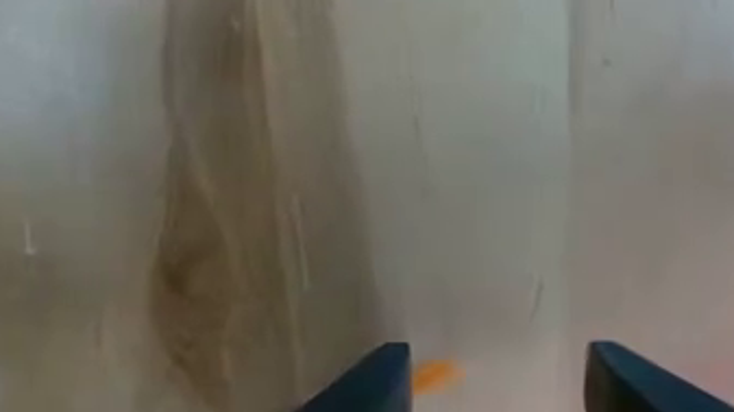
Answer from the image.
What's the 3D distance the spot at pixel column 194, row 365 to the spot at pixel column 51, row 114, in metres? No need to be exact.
The real-world distance between the spot at pixel column 194, row 365 and the spot at pixel column 51, row 114 is approximately 0.04 m.
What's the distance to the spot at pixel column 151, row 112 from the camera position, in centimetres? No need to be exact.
The distance between the lens and the spot at pixel column 151, row 112 is 10 cm.
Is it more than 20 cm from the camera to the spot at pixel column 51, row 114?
no
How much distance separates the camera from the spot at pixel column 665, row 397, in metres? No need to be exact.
The spot at pixel column 665, row 397 is at a depth of 0.08 m.
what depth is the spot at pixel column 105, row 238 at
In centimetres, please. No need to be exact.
Measured from the camera, the spot at pixel column 105, row 238 is 10 cm away.
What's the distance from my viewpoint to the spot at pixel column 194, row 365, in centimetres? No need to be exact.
In camera coordinates, the spot at pixel column 194, row 365 has a depth of 10 cm.
